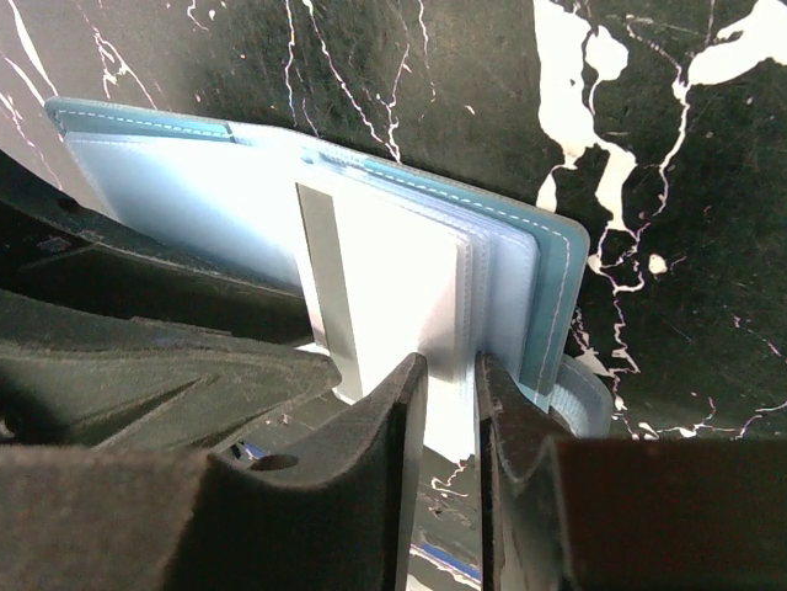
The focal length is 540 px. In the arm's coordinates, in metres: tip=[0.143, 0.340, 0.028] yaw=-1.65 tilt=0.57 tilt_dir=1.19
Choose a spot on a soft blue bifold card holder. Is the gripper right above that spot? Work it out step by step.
Soft blue bifold card holder: pixel (246, 193)
Spot straight below the gripper: (455, 353)
Offset right in the image ≈ -0.065 m
Offset up in the image ≈ 0.036 m
Image right, in the arm's axes = (cos(yaw), sin(yaw)) = (cos(-1.65), sin(-1.65)) = (-0.079, -0.997)
Image up, in the arm's axes = (-sin(yaw), cos(yaw)) = (0.997, -0.079)
Move = offset right × image right + offset up × image up = -0.065 × (-0.079, -0.997) + 0.036 × (0.997, -0.079) = (0.041, 0.062) m
Target = tip + move = (0.143, 0.340) + (0.041, 0.062) = (0.184, 0.402) m
Length of the move = √(0.041² + 0.062²) = 0.074 m
Lined up (within 0.02 m)? 0.074 ≥ 0.02, so no
